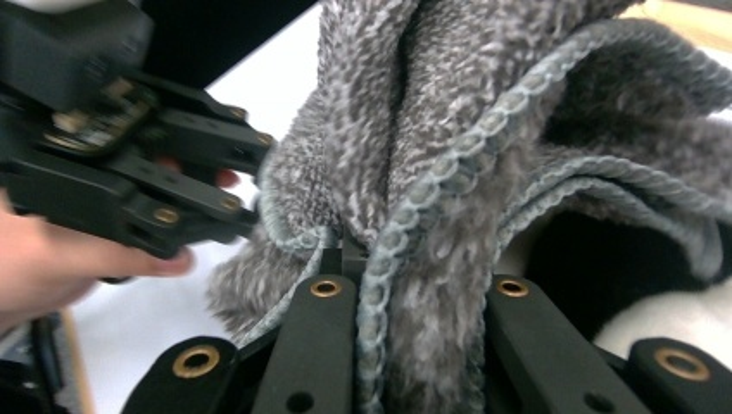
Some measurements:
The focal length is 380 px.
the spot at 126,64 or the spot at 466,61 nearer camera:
the spot at 466,61
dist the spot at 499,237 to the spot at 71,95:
148 millimetres
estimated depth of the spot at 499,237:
76 millimetres
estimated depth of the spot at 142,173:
144 millimetres
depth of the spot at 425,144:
71 millimetres
